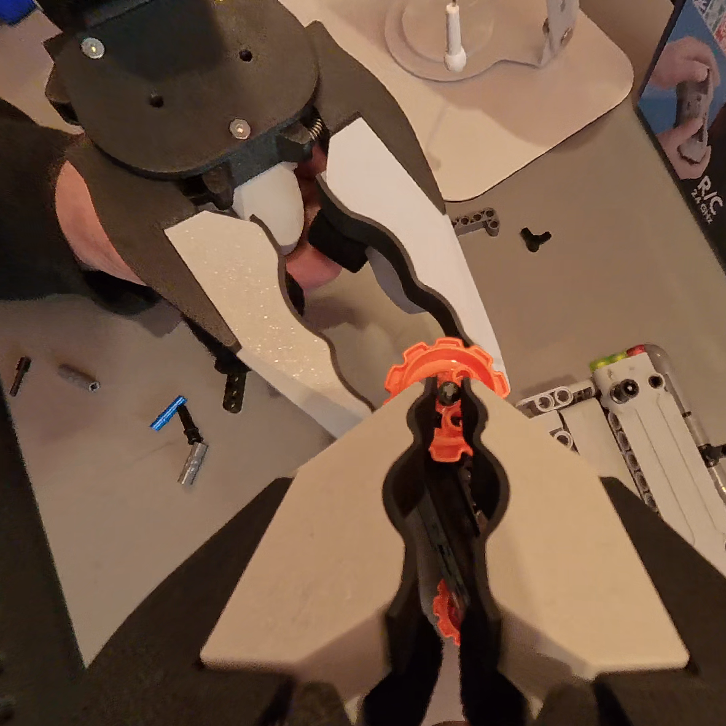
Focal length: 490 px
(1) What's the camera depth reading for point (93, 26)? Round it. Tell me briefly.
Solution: It's roughly 7 inches from the lens.
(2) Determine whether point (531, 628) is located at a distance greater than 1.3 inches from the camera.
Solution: yes
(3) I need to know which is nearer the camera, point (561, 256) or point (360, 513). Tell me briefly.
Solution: Point (360, 513) is closer.
